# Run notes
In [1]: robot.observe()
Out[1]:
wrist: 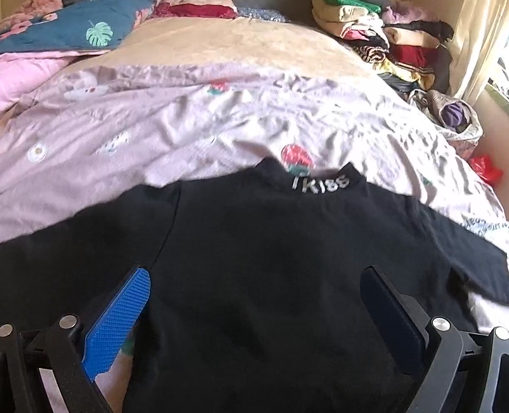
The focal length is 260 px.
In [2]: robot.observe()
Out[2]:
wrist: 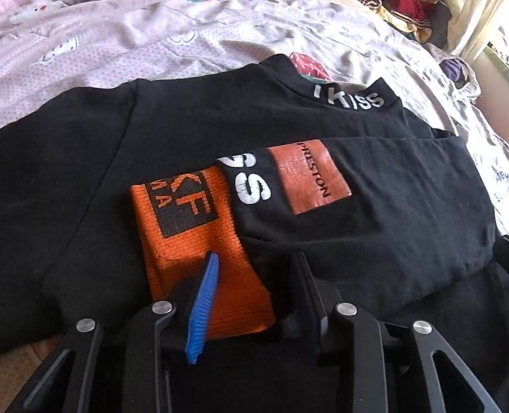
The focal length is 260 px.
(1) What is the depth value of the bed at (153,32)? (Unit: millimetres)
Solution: Roughly 223 mm.
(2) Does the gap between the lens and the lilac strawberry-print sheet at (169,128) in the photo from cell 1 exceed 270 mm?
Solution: Yes.
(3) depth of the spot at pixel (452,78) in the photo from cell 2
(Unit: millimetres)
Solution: Roughly 1005 mm.
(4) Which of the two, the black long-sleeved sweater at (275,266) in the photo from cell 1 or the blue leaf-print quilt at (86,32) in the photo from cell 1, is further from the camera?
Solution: The blue leaf-print quilt.
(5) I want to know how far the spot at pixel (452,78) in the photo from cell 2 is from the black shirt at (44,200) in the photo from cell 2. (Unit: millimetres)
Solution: Roughly 1697 mm.
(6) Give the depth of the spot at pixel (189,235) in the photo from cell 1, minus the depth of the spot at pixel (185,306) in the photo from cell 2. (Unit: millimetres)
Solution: 181 mm.
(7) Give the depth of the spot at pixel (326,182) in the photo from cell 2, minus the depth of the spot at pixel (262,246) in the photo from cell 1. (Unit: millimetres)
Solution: -108 mm.
